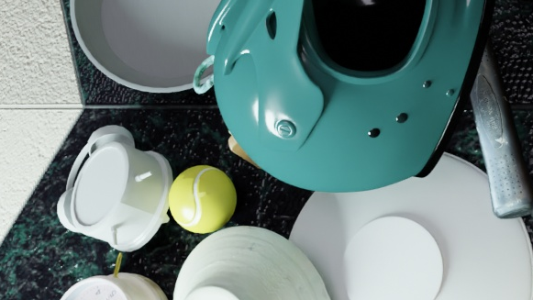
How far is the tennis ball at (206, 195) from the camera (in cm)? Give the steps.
Edges: (202, 165), (202, 234)
Physical size ≈ 6.7 cm
Size in the image = 234 - 165 = 69 px
Focal length ≈ 840 px
Distance from the camera = focal length × physical size / size in the image = 840 × 6.7 / 69 = 81.6 cm
